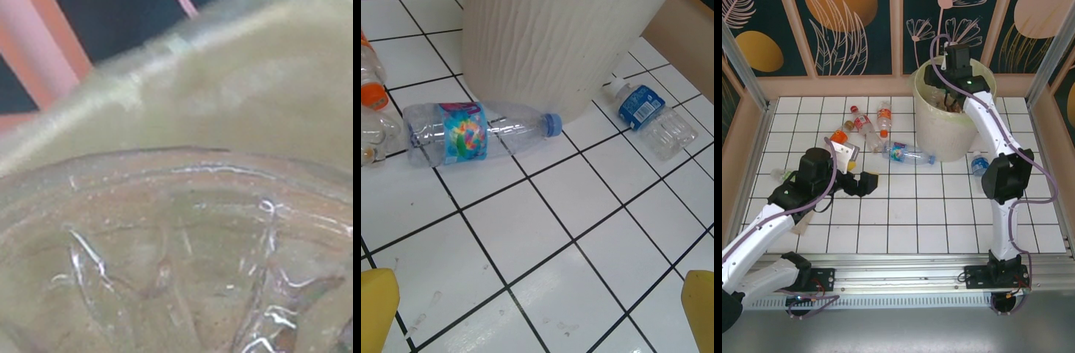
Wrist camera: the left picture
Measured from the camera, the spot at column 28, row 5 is 303 millimetres away.
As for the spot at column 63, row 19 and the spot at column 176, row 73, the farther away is the spot at column 63, row 19.
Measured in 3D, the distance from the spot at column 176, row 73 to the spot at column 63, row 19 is 218 millimetres.
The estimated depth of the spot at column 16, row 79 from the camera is 349 millimetres.
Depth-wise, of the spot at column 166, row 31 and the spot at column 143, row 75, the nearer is the spot at column 143, row 75.
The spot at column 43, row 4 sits 300 millimetres from the camera.
